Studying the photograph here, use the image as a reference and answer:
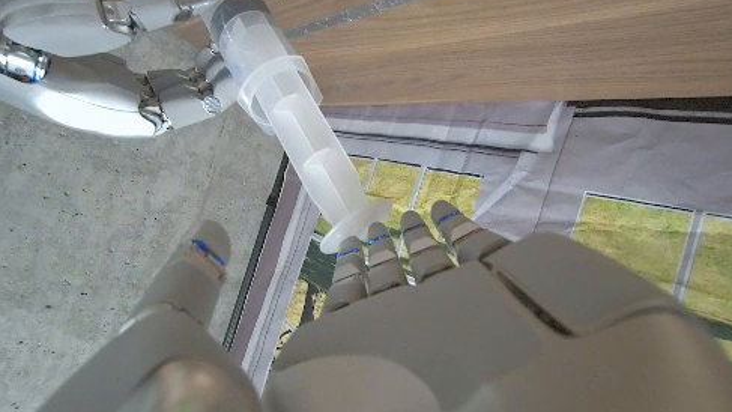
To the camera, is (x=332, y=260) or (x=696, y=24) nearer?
(x=696, y=24)

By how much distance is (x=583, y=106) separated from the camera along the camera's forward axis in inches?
19.42

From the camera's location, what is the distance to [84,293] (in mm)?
768

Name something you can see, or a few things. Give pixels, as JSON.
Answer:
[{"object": "barrel", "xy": [256, 44]}]

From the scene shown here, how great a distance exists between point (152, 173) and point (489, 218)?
30.11 inches

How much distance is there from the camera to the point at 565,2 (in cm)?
34.0

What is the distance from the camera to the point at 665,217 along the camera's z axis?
0.386m

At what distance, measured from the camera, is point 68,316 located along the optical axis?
75.7 centimetres

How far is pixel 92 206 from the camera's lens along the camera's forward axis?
0.756m

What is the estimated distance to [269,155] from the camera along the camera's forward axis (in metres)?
0.989

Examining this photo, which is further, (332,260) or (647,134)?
(332,260)

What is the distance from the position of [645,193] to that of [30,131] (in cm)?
104.6

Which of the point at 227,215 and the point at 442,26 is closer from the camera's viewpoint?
the point at 442,26

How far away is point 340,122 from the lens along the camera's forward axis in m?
0.855

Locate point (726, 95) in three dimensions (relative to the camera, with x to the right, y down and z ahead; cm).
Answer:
(42.5, -12.0, 38.6)

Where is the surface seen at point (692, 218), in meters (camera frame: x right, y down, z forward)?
(0.370, 0.013, 0.371)

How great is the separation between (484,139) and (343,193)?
457mm

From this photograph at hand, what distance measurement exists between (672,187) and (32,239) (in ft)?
3.588
